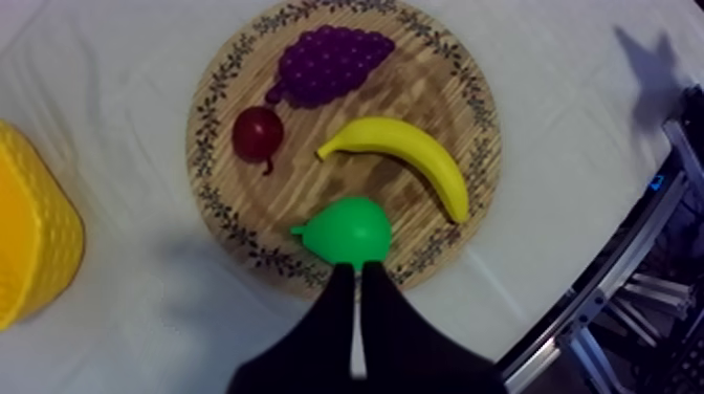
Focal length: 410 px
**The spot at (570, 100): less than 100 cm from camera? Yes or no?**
Yes.

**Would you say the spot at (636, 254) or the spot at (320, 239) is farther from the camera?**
The spot at (636, 254).

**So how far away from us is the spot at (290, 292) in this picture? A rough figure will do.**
41 cm.

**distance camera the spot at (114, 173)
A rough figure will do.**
41 cm.

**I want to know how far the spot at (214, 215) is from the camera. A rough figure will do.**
41 cm.

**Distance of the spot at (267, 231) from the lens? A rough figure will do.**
41 cm.

